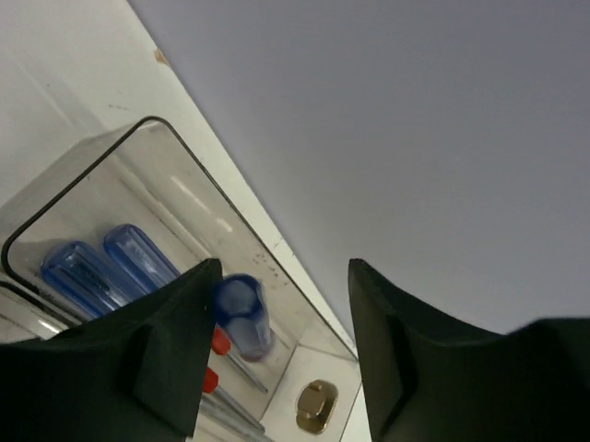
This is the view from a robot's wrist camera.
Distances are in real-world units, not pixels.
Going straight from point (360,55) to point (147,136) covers 12.3 centimetres.
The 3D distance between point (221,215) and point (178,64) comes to 9.6 centimetres.
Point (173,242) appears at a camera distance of 21.2 centimetres.
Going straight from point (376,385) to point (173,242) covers 15.3 centimetres.
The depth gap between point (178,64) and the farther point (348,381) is 5.4 centimetres.
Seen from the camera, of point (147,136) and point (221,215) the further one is point (221,215).
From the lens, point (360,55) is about 16.3 centimetres away.
